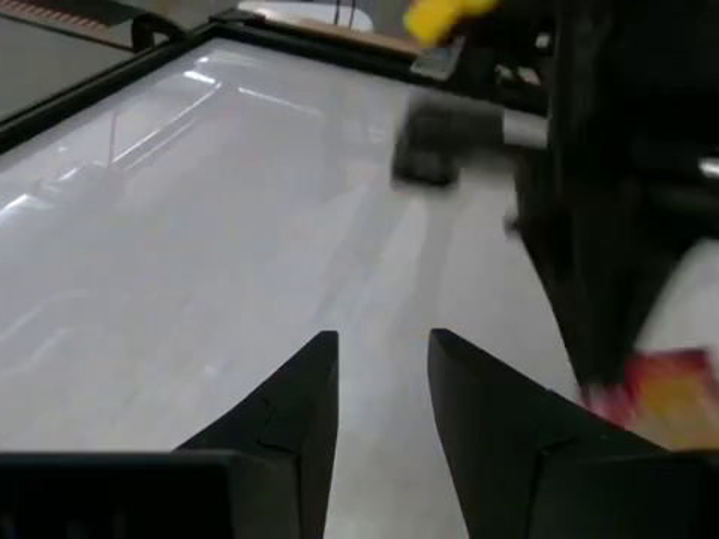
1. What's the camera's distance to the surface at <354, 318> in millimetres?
329 mm
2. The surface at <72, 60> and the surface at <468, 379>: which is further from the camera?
The surface at <72, 60>
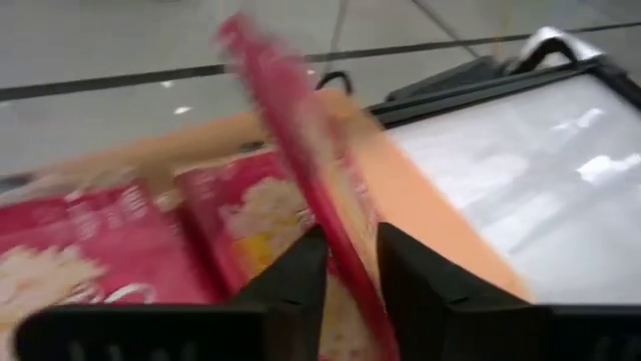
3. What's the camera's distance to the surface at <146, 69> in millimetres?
1518 mm
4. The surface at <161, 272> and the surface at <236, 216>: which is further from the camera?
The surface at <236, 216>
